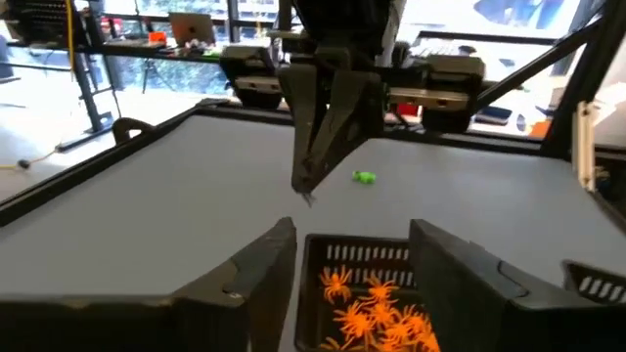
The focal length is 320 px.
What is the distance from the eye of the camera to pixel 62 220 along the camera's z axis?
0.370m

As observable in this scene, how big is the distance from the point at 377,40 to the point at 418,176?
33.4 centimetres

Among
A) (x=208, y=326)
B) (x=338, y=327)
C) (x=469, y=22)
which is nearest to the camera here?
(x=208, y=326)

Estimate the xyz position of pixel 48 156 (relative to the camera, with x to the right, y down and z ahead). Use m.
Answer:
(-1.904, -0.158, 2.231)

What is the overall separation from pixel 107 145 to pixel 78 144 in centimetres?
21.1

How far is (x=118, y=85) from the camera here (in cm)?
324.9

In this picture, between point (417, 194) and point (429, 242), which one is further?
point (417, 194)

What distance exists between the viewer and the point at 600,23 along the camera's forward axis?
47.9 cm

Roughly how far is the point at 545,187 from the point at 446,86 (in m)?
0.412

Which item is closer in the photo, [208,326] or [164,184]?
[208,326]

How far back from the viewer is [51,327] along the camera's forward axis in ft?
0.119

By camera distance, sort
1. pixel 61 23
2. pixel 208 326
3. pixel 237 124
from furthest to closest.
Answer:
pixel 61 23 > pixel 237 124 > pixel 208 326

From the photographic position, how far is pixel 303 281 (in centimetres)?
24.3

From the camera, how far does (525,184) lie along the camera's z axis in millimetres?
499

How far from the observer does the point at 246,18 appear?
3.091 m

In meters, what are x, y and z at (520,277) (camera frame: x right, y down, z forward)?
(0.041, 0.020, 0.063)

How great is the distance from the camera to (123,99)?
3.252 meters

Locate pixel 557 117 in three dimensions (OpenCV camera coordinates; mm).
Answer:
(430, -109, 559)

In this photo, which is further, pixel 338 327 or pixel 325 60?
pixel 338 327

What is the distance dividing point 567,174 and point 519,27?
3016 mm

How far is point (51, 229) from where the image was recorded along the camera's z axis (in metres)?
0.355

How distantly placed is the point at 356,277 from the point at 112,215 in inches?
11.86

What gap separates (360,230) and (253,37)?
3250mm
